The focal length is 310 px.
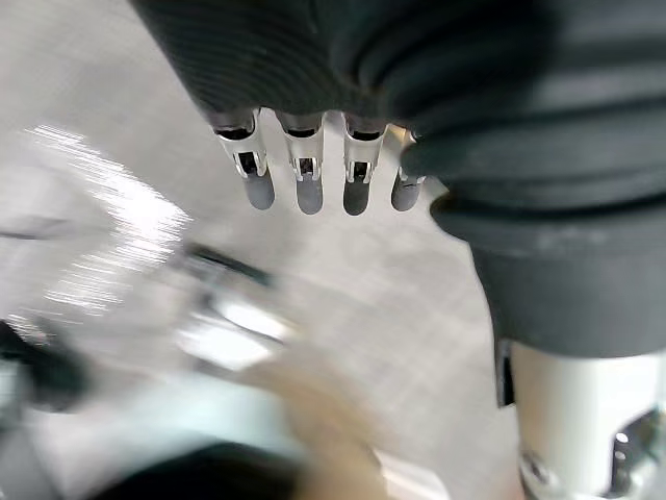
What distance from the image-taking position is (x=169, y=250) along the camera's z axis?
20.42 inches

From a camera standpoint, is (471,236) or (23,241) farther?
(23,241)

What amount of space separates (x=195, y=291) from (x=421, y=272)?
0.428 metres

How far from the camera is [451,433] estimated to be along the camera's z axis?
69.7 centimetres

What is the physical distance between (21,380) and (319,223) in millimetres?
508

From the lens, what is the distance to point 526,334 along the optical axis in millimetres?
63

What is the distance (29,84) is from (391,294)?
67.3cm

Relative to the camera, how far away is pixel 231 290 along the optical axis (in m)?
0.548

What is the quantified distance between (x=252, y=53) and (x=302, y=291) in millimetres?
522

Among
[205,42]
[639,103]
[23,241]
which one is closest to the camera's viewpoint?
[639,103]

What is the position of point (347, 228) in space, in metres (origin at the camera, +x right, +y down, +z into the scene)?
(0.010, -0.057, 0.594)

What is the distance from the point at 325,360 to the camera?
1.984 feet

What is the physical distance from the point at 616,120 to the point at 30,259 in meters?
0.666

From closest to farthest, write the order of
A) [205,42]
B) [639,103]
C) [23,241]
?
[639,103]
[205,42]
[23,241]

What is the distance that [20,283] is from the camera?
0.472 meters

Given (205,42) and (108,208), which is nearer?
(205,42)

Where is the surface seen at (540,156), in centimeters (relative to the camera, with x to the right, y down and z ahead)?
(3.0, -1.5, 4.7)

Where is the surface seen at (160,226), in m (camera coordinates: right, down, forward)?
(-0.294, -0.053, 0.513)

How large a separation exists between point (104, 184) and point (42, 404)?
1.136 feet

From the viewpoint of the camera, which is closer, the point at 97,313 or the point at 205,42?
the point at 205,42

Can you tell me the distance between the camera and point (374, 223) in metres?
0.607

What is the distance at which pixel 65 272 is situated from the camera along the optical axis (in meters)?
0.486

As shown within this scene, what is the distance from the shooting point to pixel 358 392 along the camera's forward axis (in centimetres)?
62.8
